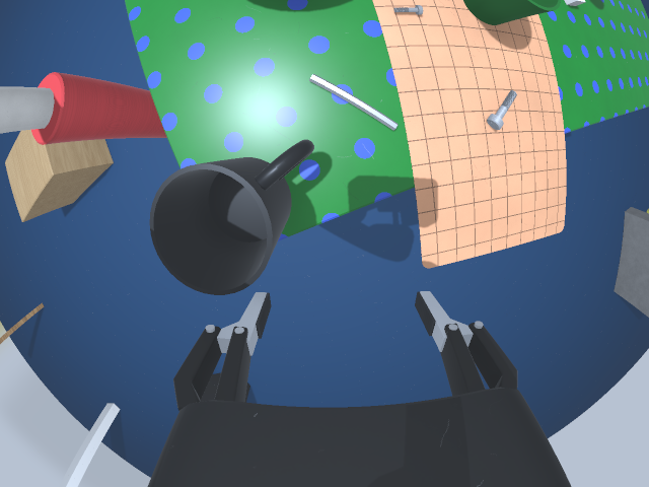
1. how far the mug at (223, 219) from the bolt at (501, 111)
27.1 cm
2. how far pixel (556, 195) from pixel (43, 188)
132.4 cm
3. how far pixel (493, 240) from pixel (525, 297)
130.0 cm
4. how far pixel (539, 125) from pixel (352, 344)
115.1 cm
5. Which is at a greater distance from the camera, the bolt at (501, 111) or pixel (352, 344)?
Pixel (352, 344)
